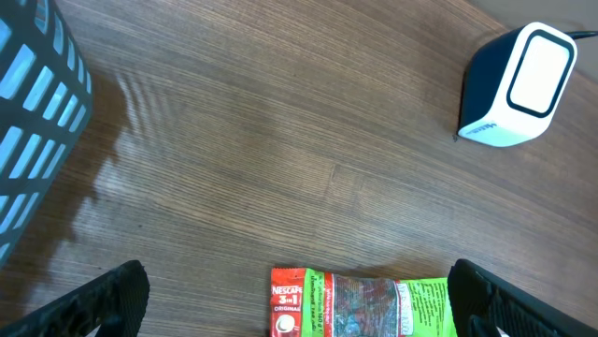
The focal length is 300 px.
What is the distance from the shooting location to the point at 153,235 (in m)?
0.272

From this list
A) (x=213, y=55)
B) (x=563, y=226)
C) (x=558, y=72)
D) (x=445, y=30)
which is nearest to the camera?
(x=213, y=55)

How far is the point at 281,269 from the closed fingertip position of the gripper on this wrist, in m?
0.218

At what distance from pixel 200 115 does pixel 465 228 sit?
1.115ft

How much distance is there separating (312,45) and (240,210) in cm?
19.7

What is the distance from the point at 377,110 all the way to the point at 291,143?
0.113 meters

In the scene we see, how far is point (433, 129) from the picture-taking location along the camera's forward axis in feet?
1.239

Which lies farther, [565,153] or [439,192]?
[565,153]

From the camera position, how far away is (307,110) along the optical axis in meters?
0.329

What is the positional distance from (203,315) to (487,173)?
380mm

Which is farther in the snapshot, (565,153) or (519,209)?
(565,153)

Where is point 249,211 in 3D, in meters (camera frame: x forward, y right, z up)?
(0.300, -0.050, -0.041)

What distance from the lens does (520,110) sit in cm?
33.6

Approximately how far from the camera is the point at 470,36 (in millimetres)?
412

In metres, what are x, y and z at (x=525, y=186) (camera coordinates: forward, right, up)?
(0.416, 0.312, -0.024)

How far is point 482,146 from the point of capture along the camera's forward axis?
1.310ft

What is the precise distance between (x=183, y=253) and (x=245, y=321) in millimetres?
88

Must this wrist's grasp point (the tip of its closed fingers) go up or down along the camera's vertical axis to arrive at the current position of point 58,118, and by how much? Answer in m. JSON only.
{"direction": "up", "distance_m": 0.069}

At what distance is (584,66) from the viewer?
461mm

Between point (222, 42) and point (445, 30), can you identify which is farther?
point (445, 30)

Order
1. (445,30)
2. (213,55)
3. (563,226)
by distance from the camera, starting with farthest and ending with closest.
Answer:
(563,226), (445,30), (213,55)

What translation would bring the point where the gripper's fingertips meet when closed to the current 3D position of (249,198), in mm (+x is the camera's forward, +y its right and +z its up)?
(205, -50, 5)

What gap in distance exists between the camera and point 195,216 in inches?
11.20

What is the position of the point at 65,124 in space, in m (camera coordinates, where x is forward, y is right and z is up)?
(0.224, -0.175, 0.033)

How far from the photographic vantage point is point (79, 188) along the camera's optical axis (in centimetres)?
25.8

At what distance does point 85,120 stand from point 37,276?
5.25 inches

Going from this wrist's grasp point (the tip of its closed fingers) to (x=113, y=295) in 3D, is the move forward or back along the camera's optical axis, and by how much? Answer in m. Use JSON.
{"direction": "back", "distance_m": 0.017}
